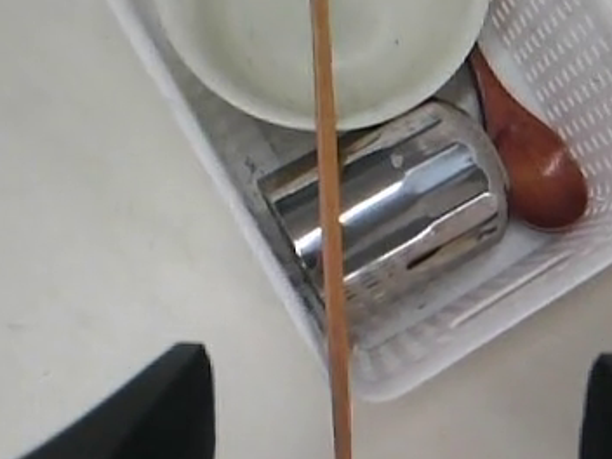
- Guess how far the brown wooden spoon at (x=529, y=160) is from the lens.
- Somewhere near 34.5 cm.
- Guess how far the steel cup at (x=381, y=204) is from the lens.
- Somewhere near 30.4 cm.
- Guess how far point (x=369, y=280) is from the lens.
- Somewhere near 30.7 cm.
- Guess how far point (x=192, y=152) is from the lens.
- Somewhere near 37.0 cm.
